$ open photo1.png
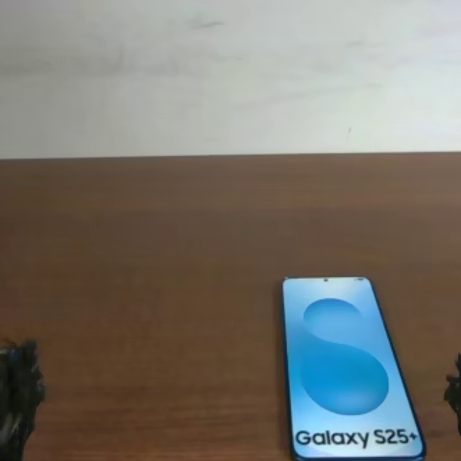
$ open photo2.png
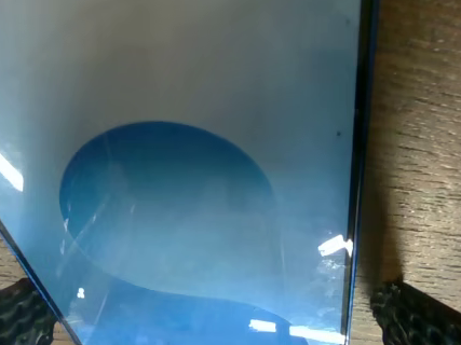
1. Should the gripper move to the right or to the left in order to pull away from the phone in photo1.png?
left
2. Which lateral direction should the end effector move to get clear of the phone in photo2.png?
right
